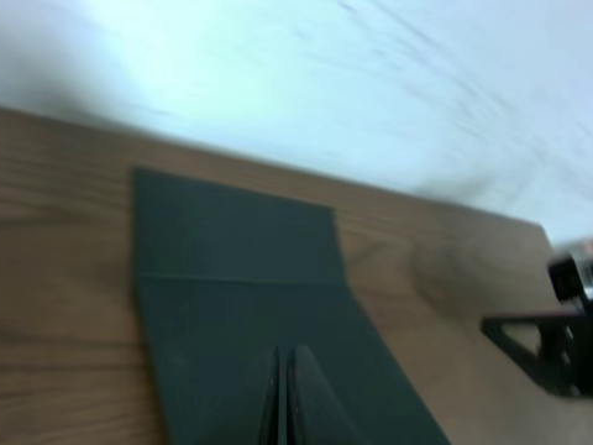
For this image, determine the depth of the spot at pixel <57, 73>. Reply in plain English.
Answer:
Looking through the camera, the spot at pixel <57, 73> is about 24.0 centimeters away.
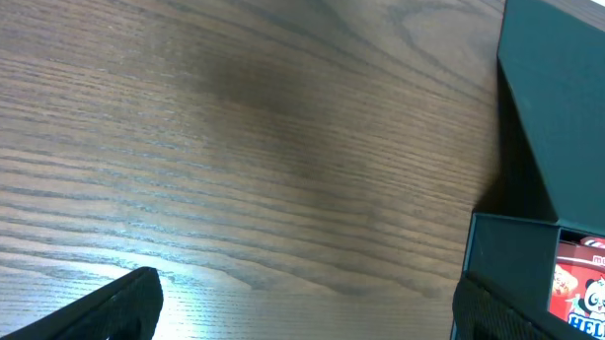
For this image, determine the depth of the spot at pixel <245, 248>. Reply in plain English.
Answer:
Looking through the camera, the spot at pixel <245, 248> is about 25.0 centimeters away.
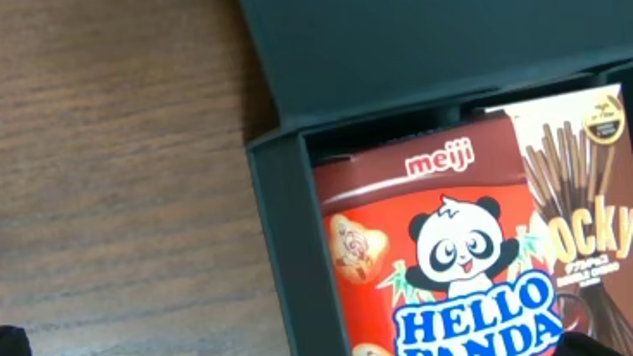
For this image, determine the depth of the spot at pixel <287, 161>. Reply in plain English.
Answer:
Looking through the camera, the spot at pixel <287, 161> is about 19.4 centimeters away.
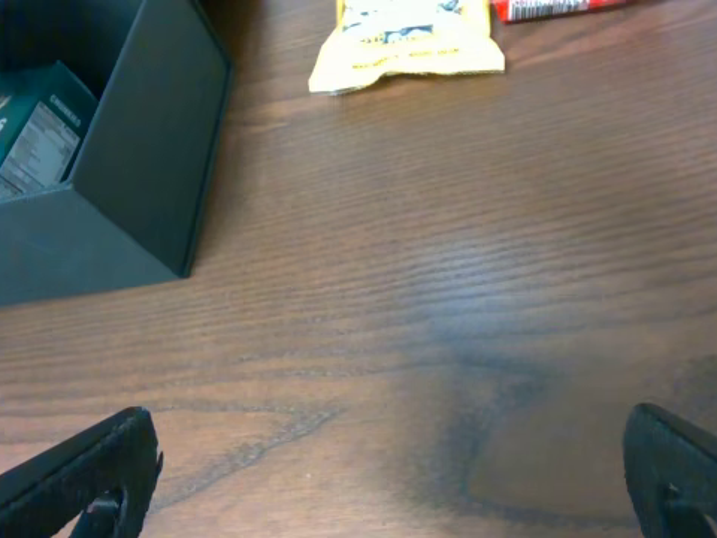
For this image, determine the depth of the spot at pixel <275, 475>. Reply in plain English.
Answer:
Looking through the camera, the spot at pixel <275, 475> is about 19.3 centimeters away.
